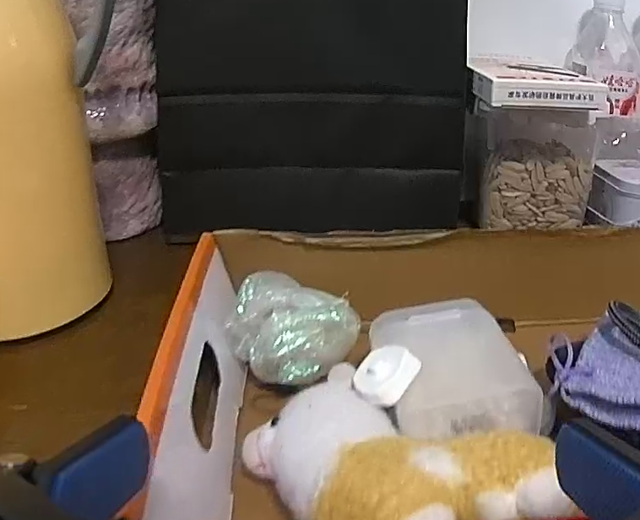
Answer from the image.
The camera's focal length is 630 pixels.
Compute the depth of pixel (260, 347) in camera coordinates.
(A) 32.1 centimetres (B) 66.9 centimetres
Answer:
(A)
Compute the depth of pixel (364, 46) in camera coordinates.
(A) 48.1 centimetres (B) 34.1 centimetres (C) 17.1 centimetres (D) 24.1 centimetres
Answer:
(A)
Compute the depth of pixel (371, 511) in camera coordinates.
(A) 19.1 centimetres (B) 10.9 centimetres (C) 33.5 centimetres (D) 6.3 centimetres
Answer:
(A)
